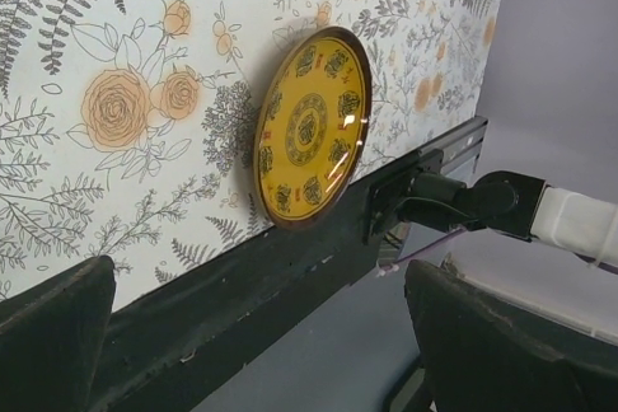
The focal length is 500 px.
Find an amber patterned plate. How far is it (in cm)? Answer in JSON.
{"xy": [314, 118], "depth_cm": 38.1}
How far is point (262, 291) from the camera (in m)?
0.408
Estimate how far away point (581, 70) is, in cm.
68.8
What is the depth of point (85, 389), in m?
0.127
